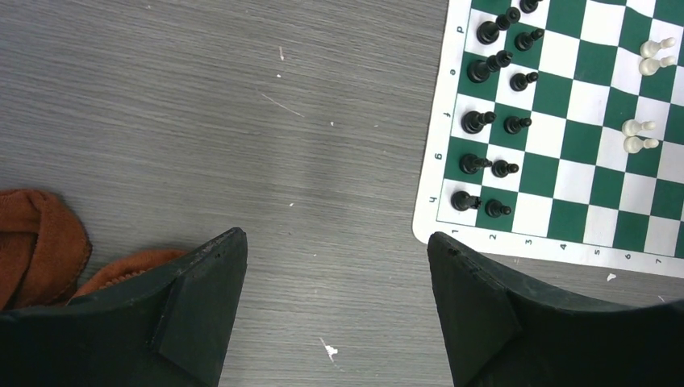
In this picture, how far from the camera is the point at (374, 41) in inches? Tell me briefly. Roughly 11.2 inches.
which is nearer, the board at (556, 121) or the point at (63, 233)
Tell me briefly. The point at (63, 233) is closest.
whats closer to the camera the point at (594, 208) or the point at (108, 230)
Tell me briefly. That would be the point at (108, 230).
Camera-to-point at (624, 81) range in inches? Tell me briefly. Depth: 12.8 inches.
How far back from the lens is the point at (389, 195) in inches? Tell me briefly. Close to 11.6 inches.
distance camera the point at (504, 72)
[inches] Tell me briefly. I'd say 12.0 inches.
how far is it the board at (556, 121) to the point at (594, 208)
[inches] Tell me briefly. Straight line: 3.6 inches.
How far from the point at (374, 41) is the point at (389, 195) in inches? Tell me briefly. ~5.0 inches
